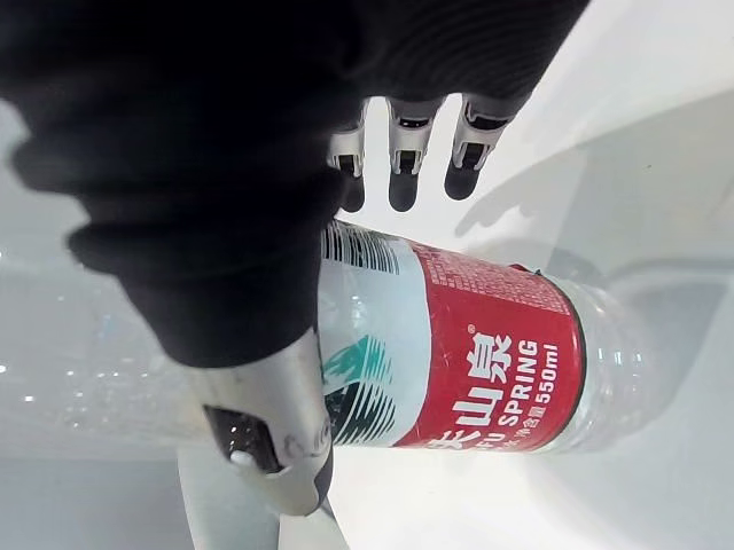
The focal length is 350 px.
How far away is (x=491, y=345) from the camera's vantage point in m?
0.090

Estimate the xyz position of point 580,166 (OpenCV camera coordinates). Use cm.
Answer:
(9.4, -5.2, 14.6)

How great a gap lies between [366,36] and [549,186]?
141 millimetres

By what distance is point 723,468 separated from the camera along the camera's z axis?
83mm

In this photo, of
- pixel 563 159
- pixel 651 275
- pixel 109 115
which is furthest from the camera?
pixel 563 159

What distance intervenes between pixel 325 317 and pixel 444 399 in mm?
38

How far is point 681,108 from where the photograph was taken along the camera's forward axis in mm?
112

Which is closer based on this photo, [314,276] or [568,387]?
[314,276]

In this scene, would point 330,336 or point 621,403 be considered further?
point 621,403

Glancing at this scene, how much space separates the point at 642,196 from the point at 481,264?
64 mm

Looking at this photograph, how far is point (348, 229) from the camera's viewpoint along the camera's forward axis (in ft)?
0.290

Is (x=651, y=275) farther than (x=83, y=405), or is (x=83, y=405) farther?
(x=651, y=275)

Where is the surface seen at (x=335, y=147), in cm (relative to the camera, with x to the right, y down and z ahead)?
(-0.9, -5.4, 13.3)

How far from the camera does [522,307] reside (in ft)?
0.321

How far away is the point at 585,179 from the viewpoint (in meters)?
0.143

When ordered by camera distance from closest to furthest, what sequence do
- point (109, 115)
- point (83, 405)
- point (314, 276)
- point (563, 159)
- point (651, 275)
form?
point (109, 115) → point (314, 276) → point (83, 405) → point (651, 275) → point (563, 159)

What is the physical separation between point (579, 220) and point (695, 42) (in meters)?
0.067

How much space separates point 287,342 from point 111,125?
39 mm

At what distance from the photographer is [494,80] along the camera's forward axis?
0.207ft

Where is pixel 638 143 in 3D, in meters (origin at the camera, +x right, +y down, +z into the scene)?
(0.101, -0.053, 0.125)

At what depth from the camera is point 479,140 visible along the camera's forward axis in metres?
0.125

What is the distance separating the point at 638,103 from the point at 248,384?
0.539 ft

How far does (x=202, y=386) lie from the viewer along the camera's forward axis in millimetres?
61
